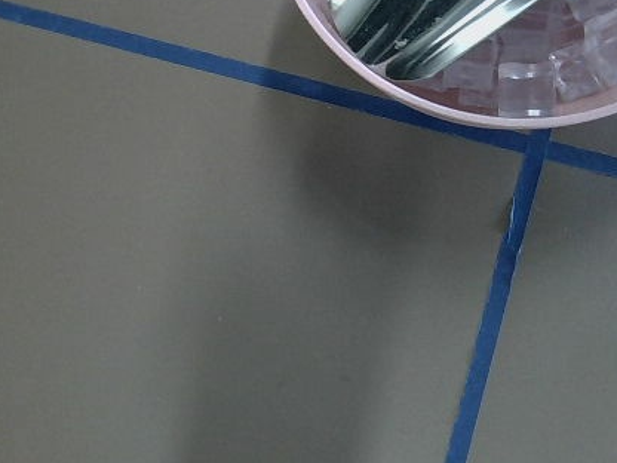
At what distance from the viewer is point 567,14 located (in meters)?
0.296

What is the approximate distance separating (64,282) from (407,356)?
18.4cm

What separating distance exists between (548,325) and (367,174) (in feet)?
0.391

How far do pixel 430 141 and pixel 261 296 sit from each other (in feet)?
0.391

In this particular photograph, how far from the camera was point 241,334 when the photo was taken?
361 mm

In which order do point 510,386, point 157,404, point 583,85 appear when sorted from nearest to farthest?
point 583,85, point 510,386, point 157,404

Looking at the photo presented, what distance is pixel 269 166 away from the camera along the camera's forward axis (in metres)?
0.364

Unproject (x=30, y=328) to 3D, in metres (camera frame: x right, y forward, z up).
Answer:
(-0.146, 0.375, -0.051)

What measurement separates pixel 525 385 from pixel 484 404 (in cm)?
2.3

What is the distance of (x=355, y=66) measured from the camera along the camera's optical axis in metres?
0.260

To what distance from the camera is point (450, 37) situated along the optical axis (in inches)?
11.26

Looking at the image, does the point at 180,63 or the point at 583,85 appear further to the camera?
the point at 180,63

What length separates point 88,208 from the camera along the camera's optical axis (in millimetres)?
375

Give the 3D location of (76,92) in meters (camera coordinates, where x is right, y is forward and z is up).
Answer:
(-0.127, 0.380, 0.076)

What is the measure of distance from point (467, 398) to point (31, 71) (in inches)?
11.47

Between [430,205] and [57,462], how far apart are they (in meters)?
0.234

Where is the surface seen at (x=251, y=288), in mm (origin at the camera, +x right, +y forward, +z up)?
(-29, 362, -30)

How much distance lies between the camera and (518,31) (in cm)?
29.8

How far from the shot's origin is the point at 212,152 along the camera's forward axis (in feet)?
1.208

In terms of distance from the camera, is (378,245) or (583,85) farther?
(378,245)

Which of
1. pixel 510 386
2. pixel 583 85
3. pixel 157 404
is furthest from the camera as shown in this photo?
pixel 157 404

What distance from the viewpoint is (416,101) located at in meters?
0.261

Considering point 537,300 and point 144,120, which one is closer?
point 537,300
